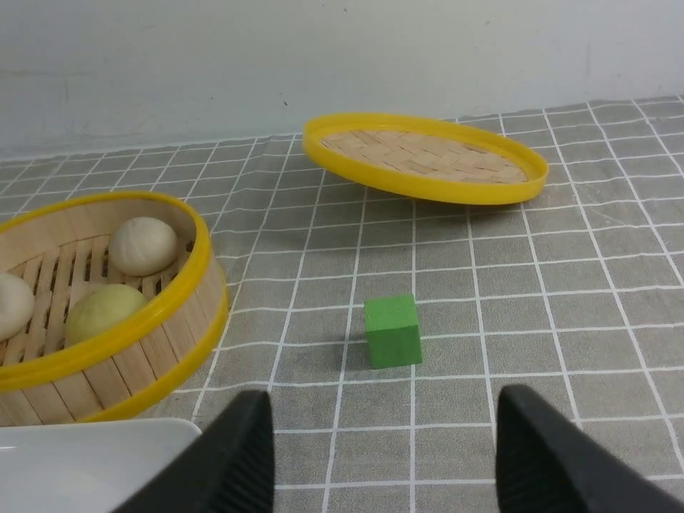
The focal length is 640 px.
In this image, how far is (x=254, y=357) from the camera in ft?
1.501

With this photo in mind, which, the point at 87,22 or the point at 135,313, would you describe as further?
the point at 87,22

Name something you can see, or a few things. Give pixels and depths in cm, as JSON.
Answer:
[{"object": "pale yellow bun", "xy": [101, 313], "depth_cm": 42.5}, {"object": "green cube", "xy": [392, 332], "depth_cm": 41.3}, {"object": "flat yellow-rimmed woven lid", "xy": [425, 156], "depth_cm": 63.6}, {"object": "white square plate", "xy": [29, 455], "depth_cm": 39.9}]

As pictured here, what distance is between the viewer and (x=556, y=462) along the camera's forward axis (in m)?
0.086

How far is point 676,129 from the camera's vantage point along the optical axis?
63.1 cm

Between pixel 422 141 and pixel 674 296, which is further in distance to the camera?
pixel 422 141

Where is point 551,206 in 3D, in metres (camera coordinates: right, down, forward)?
(0.181, -0.044, 0.558)

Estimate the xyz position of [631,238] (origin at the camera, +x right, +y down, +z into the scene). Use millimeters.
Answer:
(225, -14, 501)

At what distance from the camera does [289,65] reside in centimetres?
73.3

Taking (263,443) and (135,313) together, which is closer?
(263,443)

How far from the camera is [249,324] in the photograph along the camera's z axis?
1.604ft

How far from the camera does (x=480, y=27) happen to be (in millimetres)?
681

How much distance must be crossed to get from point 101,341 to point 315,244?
0.220 meters

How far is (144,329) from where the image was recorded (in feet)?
1.355

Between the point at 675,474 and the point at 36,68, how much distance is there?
2.524ft

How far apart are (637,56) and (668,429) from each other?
1.521 ft

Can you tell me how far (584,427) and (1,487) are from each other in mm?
344

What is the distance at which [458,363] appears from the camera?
0.421 metres
